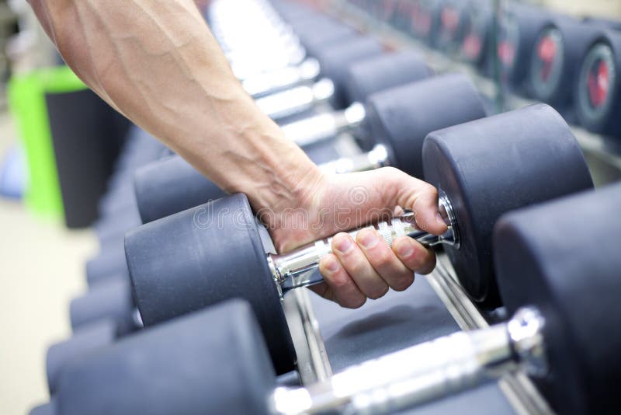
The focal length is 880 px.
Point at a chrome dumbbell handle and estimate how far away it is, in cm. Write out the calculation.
Pixel: (313, 252)
Edge pixels: (272, 273), (453, 217)
Size in the image = √((453 − 272)² + (273 − 217)²) = 189 px
True size ≈ 14.3 cm
Depth = focal length × true size / size in the image = 880 × 14.3 / 189 = 66.6 cm
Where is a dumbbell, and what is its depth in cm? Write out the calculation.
Pixel: (451, 166)
Edge pixels: (137, 294), (583, 158)
Size in the image = √((583 − 137)² + (294 − 158)²) = 466 px
True size ≈ 32.3 cm
Depth = focal length × true size / size in the image = 880 × 32.3 / 466 = 61.0 cm
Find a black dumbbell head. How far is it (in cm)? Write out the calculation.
Pixel: (501, 179)
Edge pixels: (451, 259), (547, 106)
Size in the image = √((547 − 451)² + (259 − 106)²) = 181 px
True size ≈ 12.6 cm
Depth = focal length × true size / size in the image = 880 × 12.6 / 181 = 61.3 cm
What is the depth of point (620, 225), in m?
0.512
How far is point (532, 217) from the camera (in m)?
0.521
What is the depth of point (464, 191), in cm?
61.0
